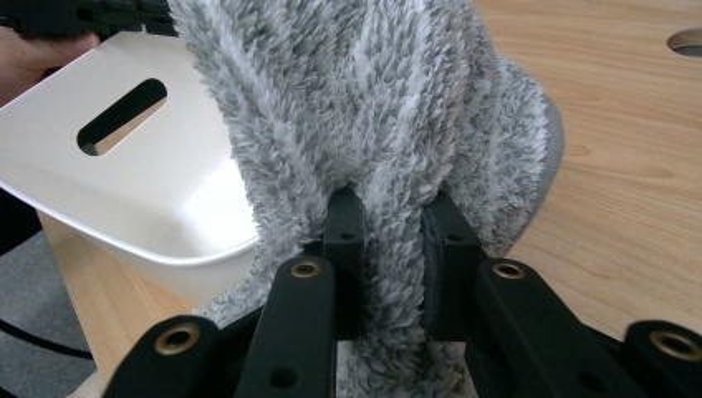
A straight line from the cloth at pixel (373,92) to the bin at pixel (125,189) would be 29.1 centimeters long.
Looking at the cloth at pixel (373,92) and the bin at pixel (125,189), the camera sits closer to the cloth.
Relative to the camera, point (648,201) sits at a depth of 22.9 centimeters.
